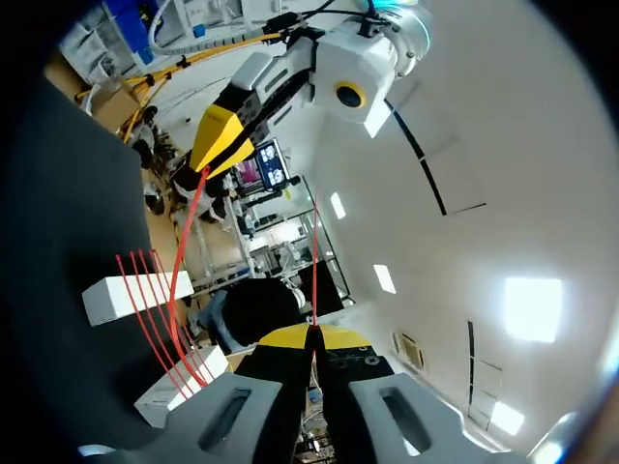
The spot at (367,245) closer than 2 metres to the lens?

No

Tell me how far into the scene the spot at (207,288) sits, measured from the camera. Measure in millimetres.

2081 millimetres

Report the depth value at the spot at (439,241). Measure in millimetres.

1937 millimetres

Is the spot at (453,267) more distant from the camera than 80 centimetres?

Yes

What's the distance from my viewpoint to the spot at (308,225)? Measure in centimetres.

596.0 centimetres

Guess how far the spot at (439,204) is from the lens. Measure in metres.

1.743 metres

